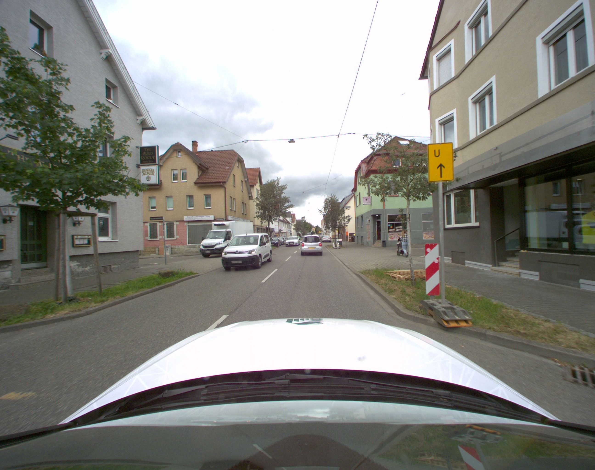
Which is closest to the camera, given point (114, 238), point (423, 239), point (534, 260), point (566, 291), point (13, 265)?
point (566, 291)

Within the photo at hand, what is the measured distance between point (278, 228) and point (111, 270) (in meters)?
49.8

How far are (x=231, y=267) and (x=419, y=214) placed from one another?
789 inches

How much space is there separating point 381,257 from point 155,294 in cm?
1203

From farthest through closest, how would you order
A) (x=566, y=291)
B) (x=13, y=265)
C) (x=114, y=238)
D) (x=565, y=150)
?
1. (x=114, y=238)
2. (x=13, y=265)
3. (x=566, y=291)
4. (x=565, y=150)

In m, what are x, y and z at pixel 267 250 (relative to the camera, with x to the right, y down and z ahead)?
(-1.96, 0.97, 12.62)

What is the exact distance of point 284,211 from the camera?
2819cm

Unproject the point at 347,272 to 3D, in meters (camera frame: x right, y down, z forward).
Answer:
(1.91, 1.59, 9.28)

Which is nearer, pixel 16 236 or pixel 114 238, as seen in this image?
pixel 16 236

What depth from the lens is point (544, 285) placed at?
555cm

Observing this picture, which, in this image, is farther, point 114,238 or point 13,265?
point 114,238

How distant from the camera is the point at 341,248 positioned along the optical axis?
23.8m

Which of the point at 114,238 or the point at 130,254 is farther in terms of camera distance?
the point at 130,254

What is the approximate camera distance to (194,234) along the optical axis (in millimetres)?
24423

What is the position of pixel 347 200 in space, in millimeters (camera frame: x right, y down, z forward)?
(9780, -6875, 47342)

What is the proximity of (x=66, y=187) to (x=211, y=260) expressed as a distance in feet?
36.4

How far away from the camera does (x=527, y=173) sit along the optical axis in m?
6.24

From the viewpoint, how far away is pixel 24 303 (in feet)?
18.6

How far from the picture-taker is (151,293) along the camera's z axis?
21.3 feet

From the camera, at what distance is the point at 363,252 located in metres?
17.8

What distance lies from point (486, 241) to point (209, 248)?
16598 mm

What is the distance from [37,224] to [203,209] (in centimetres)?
1613

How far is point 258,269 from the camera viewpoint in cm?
1035
